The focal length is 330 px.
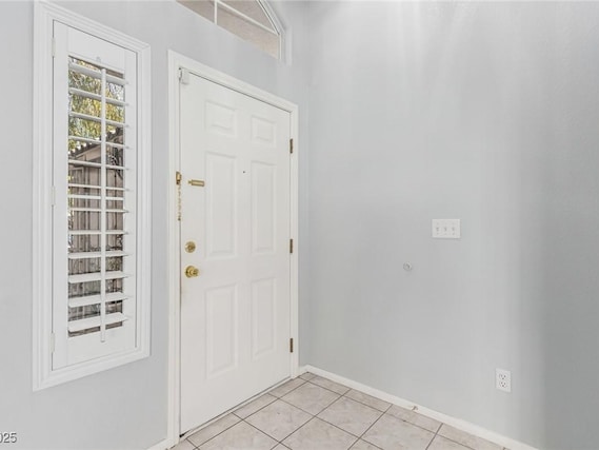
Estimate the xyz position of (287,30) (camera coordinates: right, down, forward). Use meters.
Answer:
(-0.09, -1.46, 2.50)

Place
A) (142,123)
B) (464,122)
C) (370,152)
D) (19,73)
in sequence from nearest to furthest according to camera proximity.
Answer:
(19,73), (142,123), (464,122), (370,152)

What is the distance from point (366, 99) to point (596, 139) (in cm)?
125

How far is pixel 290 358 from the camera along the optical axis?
2.48 metres

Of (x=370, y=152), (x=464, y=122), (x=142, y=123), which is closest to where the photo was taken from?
(x=142, y=123)

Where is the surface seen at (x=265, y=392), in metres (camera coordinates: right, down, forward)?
(-0.23, 1.15, 2.28)

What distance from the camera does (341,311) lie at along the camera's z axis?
95.9 inches

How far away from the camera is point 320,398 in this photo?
221cm

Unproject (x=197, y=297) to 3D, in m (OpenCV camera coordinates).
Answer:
(-0.58, 0.41, 1.88)

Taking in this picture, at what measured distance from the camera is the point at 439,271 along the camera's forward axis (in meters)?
1.98

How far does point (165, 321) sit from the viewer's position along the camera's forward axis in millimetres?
1713

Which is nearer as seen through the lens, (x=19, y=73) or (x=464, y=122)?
(x=19, y=73)

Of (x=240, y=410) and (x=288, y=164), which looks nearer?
(x=240, y=410)

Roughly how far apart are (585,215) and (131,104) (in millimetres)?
2163

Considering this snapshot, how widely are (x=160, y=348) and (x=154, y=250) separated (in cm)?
50

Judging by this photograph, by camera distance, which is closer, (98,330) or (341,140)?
(98,330)

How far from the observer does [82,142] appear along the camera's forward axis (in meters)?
1.40

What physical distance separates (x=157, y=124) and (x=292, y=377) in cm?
195

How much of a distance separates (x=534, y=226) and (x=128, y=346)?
6.73ft

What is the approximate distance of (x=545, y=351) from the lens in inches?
65.4

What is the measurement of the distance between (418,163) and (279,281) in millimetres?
1223

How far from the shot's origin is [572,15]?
1.58 m

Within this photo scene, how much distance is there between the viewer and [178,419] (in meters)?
1.76
